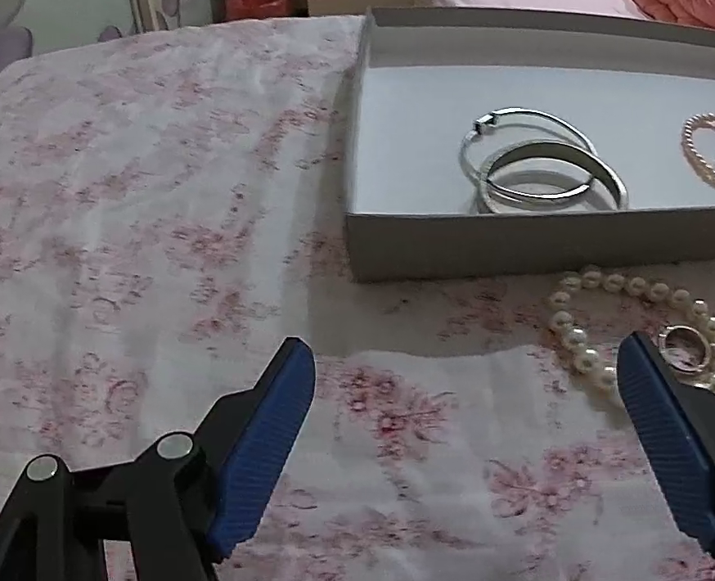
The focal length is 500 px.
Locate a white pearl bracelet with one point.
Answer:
(600,318)

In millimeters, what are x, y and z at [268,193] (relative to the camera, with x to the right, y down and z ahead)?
(-43, -44, 233)

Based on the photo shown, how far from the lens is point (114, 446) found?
0.513 ft

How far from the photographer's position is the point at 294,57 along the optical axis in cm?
32.8

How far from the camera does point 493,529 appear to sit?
0.132 meters

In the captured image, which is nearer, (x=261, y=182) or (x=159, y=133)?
(x=261, y=182)

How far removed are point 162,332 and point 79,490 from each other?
0.117 meters

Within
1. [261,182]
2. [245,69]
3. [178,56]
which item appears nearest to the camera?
[261,182]

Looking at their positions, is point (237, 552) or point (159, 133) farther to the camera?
point (159, 133)

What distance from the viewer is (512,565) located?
12.4 centimetres

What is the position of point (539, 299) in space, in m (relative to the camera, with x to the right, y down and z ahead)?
(0.068, 0.005, 0.182)

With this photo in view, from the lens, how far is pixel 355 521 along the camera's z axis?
0.138 m

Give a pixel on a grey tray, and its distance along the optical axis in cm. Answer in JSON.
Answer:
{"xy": [632, 230], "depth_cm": 16.6}

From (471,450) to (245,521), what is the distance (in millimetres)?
89

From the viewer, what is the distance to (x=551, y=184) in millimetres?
221

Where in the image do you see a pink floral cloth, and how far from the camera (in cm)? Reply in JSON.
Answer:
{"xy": [101, 212], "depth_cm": 23.5}

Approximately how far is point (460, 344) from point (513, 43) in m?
0.234

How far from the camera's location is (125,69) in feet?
1.134

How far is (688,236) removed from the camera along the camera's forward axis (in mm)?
168

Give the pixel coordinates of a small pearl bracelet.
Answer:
(710, 155)

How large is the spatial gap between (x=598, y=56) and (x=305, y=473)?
0.321 metres
